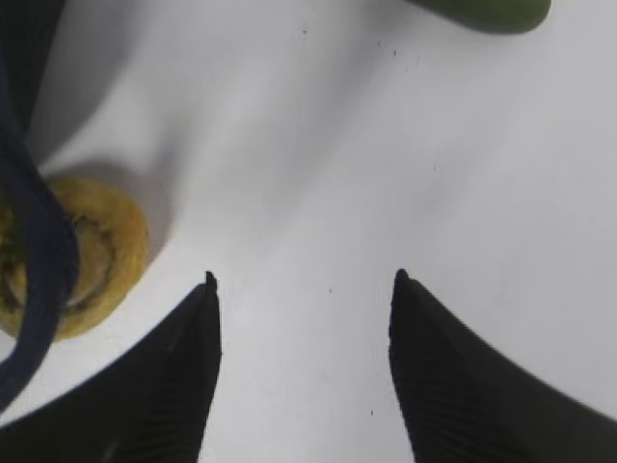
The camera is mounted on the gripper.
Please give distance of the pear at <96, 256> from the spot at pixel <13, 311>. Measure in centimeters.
3.6 centimetres
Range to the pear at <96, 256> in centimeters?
20.2 centimetres
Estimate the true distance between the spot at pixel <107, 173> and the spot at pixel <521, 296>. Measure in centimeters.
24.2 centimetres
